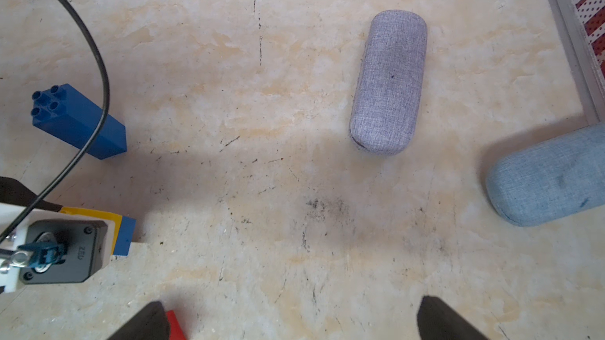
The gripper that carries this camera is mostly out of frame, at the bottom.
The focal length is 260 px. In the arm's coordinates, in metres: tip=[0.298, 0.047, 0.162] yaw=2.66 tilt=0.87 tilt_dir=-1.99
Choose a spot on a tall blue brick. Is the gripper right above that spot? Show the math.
Tall blue brick: pixel (65, 114)
Going straight down, the gripper lands at: (305, 303)
Error right in the image ≈ -0.208 m
Error up in the image ≈ 0.142 m
Image right, in the arm's axes = (cos(yaw), sin(yaw)) = (cos(2.66), sin(2.66)) = (-0.886, 0.463)
Image up, in the arm's axes = (-sin(yaw), cos(yaw)) = (-0.463, -0.886)
Move = error right · image right + error up · image up = -0.208 · (-0.886, 0.463) + 0.142 · (-0.463, -0.886) = (0.119, -0.222) m
New position = tip + move = (0.298, 0.047) + (0.119, -0.222) = (0.417, -0.175) m
Length of the move = √(0.119² + (-0.222)²) = 0.252 m
Lined up (within 0.02 m)? 0.252 ≥ 0.02, so no
